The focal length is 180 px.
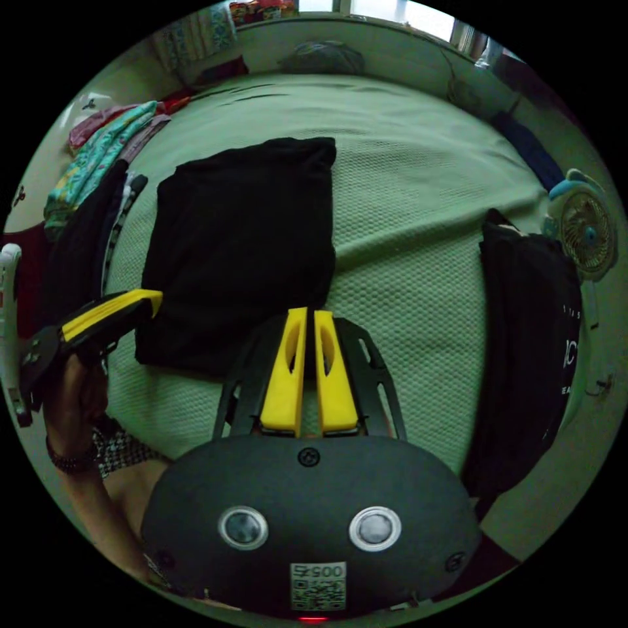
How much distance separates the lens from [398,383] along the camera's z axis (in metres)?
0.198

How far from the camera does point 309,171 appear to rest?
0.683ft

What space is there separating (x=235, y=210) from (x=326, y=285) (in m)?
0.160

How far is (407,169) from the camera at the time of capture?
0.244 meters

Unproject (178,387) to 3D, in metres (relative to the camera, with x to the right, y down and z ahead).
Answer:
(-0.188, 0.094, 0.197)

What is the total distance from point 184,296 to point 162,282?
0.050m

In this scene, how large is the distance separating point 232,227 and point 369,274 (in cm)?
18.2

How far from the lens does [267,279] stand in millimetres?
197

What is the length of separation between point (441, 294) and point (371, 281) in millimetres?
98

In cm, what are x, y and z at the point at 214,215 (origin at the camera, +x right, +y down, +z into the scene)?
(-13.8, -14.0, 20.4)

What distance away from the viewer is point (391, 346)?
8.00 inches

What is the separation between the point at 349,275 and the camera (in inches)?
8.37

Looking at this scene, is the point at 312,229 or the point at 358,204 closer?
the point at 312,229

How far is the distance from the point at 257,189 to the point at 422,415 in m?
0.367

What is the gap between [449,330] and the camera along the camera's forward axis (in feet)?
0.658

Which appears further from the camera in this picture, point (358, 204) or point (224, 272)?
point (358, 204)

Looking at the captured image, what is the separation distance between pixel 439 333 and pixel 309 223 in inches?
8.36

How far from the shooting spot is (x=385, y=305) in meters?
0.208

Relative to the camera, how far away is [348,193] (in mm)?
234

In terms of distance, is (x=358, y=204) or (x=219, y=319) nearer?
(x=219, y=319)

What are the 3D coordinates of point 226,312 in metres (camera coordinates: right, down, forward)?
(-0.102, -0.007, 0.195)
